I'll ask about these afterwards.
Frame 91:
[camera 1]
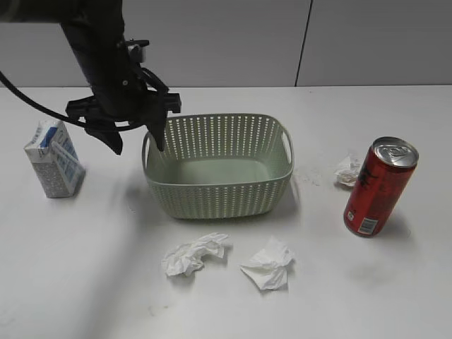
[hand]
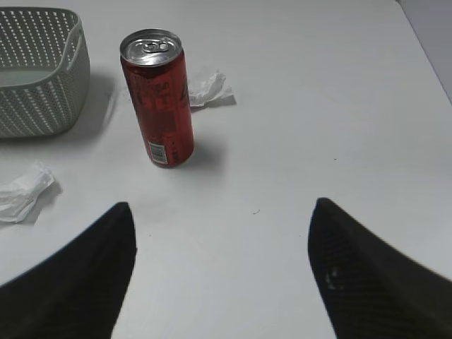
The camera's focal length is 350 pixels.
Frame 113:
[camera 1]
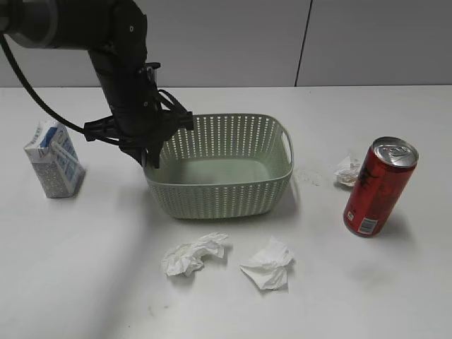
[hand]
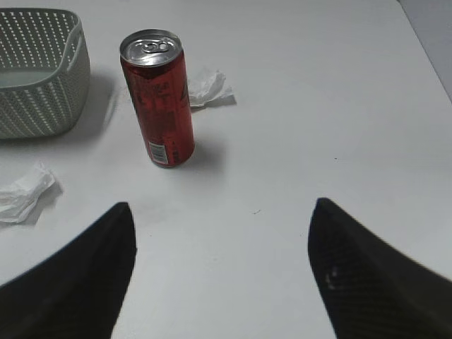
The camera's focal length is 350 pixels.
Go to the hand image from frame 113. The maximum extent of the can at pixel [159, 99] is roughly 146 mm.
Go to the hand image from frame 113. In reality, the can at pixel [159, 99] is 53 mm wide.
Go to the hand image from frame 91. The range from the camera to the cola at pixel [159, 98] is 314 mm.
